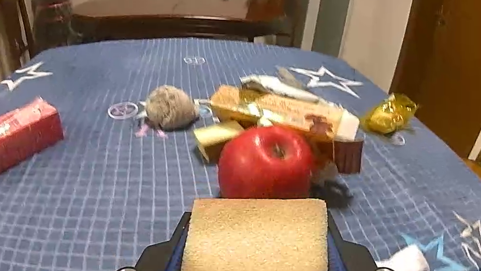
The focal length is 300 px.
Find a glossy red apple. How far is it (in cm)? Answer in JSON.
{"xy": [265, 164], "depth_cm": 21.5}
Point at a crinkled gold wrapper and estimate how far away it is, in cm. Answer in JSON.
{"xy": [386, 114], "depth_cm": 38.7}
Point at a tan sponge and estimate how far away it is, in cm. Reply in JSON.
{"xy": [254, 244], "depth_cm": 9.8}
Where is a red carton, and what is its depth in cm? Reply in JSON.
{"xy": [9, 142], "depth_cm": 22.2}
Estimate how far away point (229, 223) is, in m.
0.10
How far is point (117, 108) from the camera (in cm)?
36.5
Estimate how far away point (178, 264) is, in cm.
8.7
